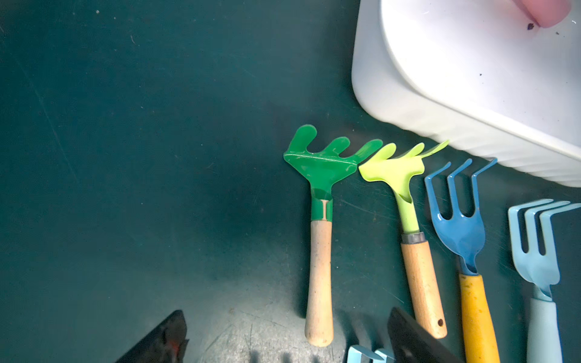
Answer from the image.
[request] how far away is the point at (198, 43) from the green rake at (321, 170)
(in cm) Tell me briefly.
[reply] Estimated: 15.0 cm.
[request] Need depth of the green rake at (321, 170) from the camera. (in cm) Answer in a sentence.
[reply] The green rake at (321, 170) sits about 18.2 cm away.
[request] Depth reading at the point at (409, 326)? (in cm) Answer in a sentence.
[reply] I'd estimate 7.7 cm.
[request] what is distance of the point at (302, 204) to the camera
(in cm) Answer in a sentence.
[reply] The point at (302, 204) sits about 18.3 cm away.
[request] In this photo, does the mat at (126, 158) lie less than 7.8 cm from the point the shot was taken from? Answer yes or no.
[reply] No.
